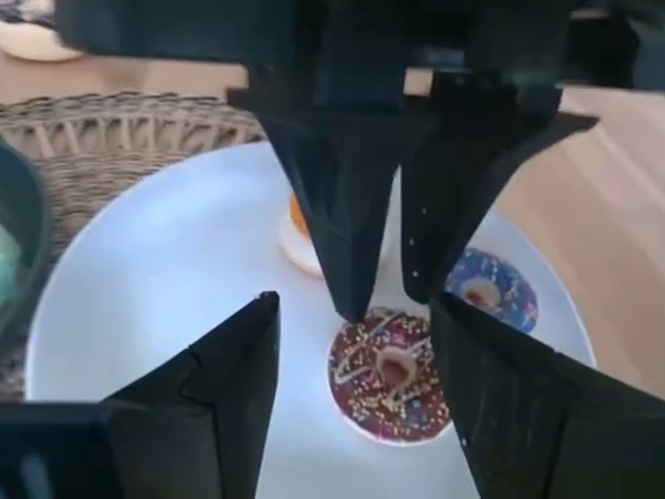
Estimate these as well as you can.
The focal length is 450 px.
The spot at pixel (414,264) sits 17.0 cm from the camera.
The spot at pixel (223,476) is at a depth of 7.1 cm.
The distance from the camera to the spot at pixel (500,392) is 7.6 cm.
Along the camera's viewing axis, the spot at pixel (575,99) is 38.9 cm out.
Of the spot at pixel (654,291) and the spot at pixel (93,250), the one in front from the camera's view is the spot at pixel (93,250).
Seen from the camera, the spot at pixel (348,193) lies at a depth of 11.7 cm.
